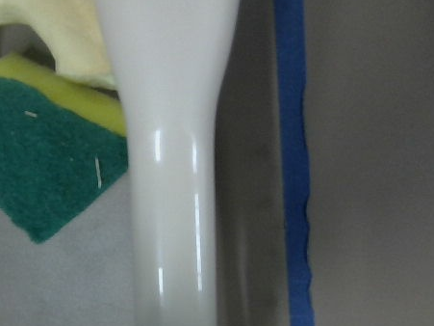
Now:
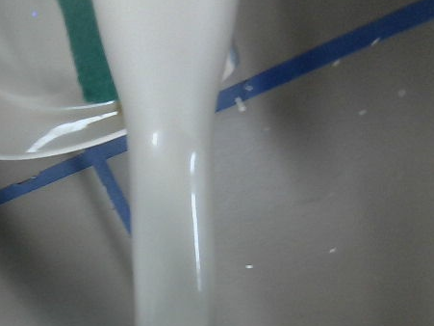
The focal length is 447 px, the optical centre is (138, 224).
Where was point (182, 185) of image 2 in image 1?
moved
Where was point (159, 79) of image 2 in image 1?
moved
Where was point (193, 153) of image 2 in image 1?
moved
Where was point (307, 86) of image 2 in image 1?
out of view
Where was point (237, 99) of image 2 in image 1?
out of view
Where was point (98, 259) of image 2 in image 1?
out of view
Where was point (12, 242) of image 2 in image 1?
out of view
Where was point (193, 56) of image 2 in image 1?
moved
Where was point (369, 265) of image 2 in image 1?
out of view
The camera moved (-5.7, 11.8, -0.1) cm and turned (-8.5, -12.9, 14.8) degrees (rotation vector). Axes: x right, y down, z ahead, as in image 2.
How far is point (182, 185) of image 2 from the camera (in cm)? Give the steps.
Match in image 1: it moved, so can't triangulate
Estimated depth ~ 11.7 cm
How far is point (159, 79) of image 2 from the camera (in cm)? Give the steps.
Match in image 1: it moved, so can't triangulate
Estimated depth ~ 11.3 cm
